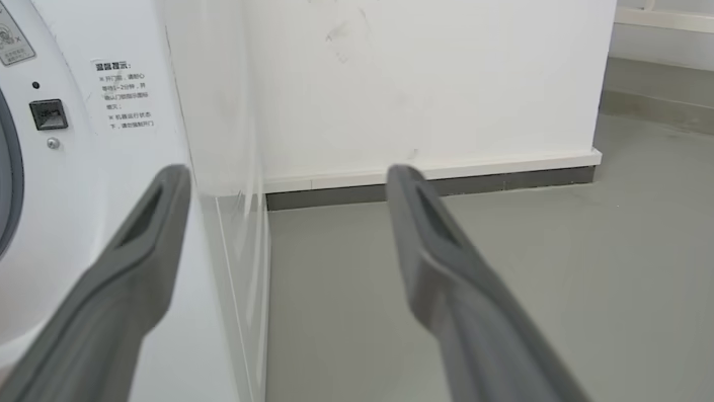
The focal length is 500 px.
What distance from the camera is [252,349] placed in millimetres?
590

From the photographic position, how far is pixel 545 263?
0.93 meters

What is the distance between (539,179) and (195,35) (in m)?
0.89

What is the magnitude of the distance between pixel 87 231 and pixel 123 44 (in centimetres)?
16.8

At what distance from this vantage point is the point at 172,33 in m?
0.31

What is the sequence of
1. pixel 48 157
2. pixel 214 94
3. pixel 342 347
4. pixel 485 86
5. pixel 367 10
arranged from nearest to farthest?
pixel 48 157 → pixel 214 94 → pixel 342 347 → pixel 367 10 → pixel 485 86

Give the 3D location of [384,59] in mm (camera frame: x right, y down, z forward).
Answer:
(51, -270, 945)

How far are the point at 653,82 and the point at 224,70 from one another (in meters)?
1.33

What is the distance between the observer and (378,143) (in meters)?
1.03

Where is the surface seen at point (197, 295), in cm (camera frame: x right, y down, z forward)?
(-13.1, 7.7, 40.7)

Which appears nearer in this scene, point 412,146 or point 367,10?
point 367,10

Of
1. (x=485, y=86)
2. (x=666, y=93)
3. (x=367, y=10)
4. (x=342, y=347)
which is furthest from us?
(x=666, y=93)

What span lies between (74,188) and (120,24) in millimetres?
146

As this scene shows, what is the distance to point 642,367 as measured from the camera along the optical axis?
751 millimetres

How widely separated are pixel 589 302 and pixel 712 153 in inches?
25.17

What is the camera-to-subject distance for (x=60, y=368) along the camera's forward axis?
0.214 ft

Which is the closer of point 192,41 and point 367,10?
point 192,41

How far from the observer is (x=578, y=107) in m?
1.04

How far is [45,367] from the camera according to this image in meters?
0.07

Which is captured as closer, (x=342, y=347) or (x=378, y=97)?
(x=342, y=347)

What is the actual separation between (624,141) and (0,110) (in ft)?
4.36

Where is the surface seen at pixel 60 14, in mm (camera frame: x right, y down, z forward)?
(-181, -114, 275)

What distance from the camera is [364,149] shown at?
1.04 metres
